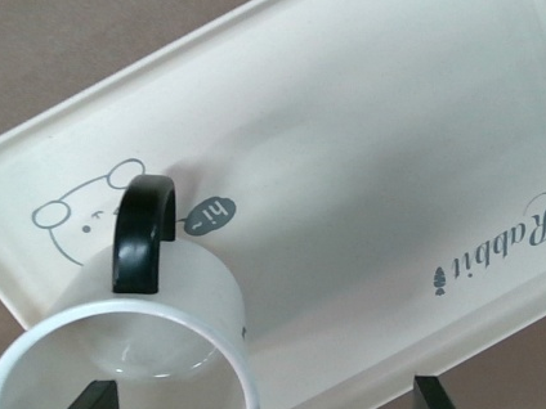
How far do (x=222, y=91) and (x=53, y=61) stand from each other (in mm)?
76

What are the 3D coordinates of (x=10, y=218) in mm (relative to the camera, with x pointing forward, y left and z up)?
(243, 124, -6)

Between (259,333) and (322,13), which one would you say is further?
(259,333)

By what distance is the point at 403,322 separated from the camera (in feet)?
0.91

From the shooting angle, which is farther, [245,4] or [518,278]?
[518,278]

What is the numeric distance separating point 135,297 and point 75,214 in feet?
0.30

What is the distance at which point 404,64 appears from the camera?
0.24m

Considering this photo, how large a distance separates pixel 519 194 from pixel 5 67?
0.26 metres

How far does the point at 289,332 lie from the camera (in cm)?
27.3

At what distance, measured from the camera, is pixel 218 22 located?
0.22 m

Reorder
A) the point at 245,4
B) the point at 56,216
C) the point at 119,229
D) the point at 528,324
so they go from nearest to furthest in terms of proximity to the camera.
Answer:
the point at 119,229 → the point at 245,4 → the point at 56,216 → the point at 528,324

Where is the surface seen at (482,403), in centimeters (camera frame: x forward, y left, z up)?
(29.8, -12.8, -12.2)

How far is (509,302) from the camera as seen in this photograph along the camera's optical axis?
28.0cm

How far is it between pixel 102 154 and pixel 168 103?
40mm

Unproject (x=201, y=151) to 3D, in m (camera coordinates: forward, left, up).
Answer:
(0.242, 0.034, 0.026)

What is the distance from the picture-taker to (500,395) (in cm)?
29.8

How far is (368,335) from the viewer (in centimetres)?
27.7

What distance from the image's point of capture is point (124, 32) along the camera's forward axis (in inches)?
8.95

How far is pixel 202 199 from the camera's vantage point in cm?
24.9

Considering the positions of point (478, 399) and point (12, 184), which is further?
point (478, 399)

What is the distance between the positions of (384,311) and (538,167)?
11.5 cm

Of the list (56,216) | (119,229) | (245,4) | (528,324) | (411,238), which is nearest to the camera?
(119,229)

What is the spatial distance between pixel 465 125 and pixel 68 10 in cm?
19.6
